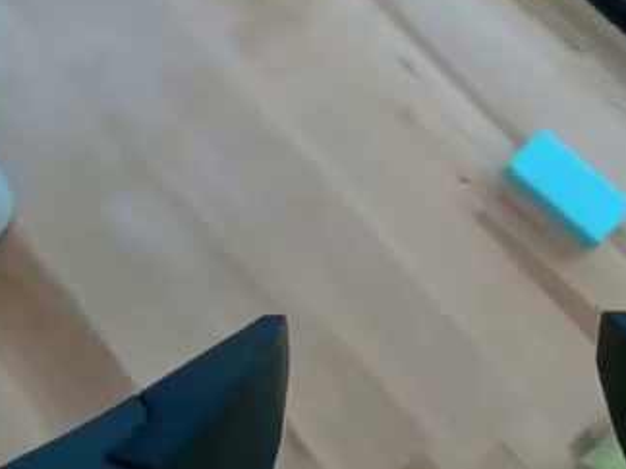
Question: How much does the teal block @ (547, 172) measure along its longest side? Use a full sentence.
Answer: The length of the teal block @ (547, 172) is about 6.1 cm.

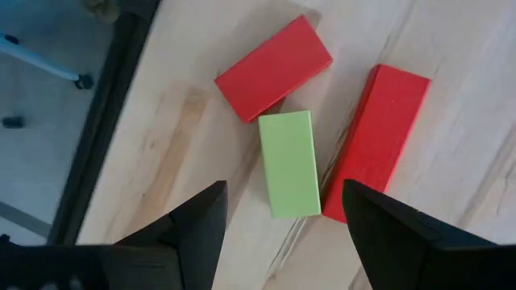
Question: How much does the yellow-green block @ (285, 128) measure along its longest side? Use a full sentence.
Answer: The length of the yellow-green block @ (285, 128) is about 6.0 cm.

